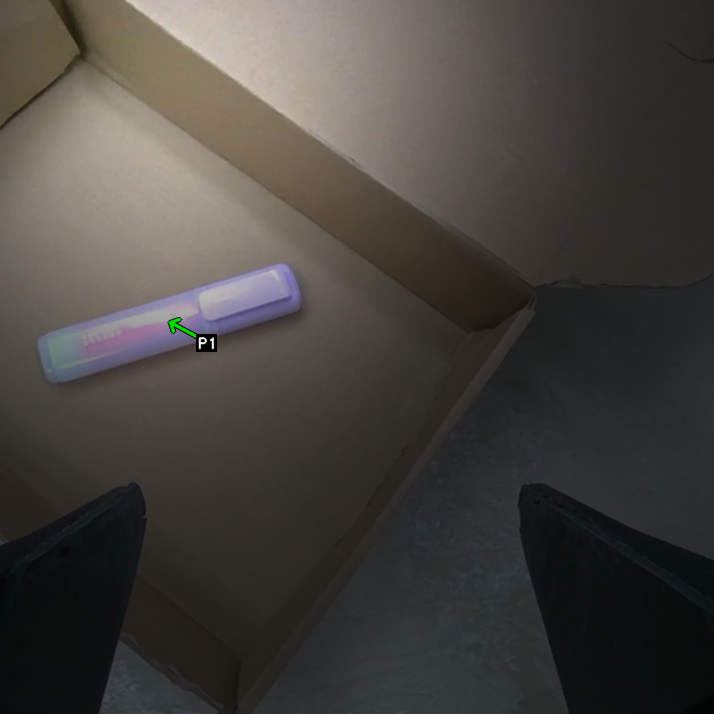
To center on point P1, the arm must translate left.
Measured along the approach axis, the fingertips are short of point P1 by 12.7 cm.
